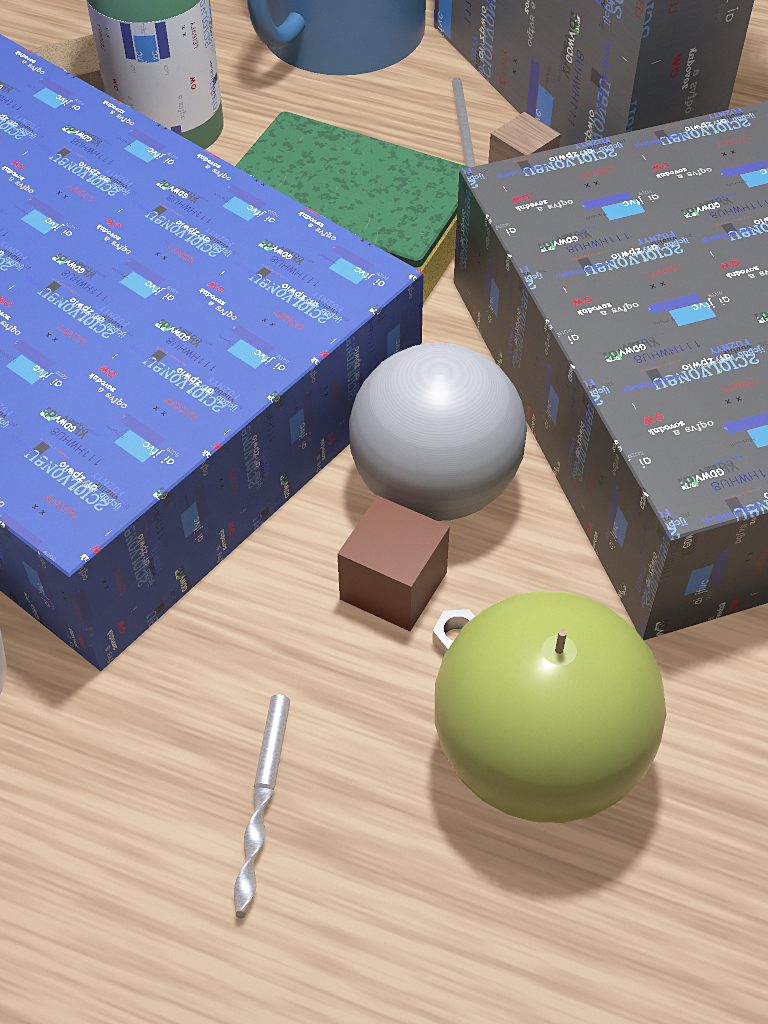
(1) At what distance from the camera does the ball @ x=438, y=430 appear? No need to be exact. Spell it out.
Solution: Forty-eight centimetres.
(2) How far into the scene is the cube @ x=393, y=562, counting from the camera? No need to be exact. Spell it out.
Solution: Forty-eight centimetres.
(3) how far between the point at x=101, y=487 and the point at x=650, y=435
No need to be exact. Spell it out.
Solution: Nineteen centimetres.
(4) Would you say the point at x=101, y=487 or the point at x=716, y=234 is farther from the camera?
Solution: The point at x=716, y=234.
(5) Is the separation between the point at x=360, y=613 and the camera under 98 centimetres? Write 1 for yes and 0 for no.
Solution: 1
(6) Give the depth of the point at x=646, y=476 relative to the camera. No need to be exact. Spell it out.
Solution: Forty-six centimetres.
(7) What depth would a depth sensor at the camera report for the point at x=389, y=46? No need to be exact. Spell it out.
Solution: Sixty-nine centimetres.
